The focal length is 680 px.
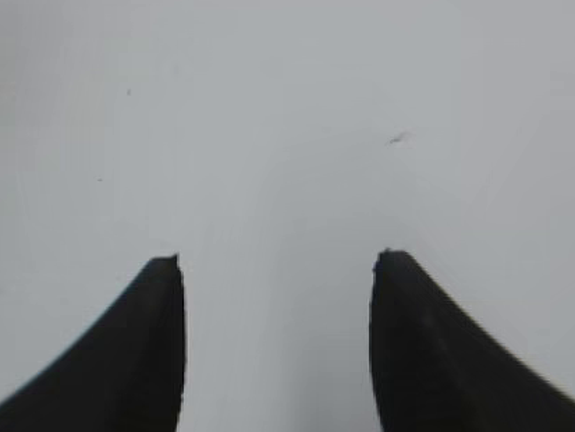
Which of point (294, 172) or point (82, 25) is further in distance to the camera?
point (82, 25)

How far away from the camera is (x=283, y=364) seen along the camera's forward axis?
32.2 cm

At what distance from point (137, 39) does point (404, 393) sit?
36.8 cm

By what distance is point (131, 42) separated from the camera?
1.385 feet

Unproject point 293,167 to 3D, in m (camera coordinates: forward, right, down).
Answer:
(0.371, 0.003, -0.026)

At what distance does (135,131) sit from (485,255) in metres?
0.203

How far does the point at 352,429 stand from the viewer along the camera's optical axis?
0.307 metres

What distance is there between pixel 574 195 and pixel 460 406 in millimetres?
305

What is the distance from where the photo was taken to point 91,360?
8.6cm

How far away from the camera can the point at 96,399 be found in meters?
0.078

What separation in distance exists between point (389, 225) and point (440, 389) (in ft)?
0.892

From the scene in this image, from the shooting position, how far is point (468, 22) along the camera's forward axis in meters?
0.410

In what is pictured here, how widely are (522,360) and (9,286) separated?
25.1 cm

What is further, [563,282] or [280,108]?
[280,108]

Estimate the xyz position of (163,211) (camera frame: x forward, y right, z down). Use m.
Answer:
(0.364, -0.066, -0.003)

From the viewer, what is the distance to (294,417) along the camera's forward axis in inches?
12.22

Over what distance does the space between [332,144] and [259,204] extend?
2.12 inches

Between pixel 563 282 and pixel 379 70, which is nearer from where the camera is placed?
pixel 563 282

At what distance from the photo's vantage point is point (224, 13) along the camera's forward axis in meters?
0.428

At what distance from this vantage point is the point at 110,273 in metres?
0.349

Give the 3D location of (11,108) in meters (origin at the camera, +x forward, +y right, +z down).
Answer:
(0.404, -0.164, -0.064)
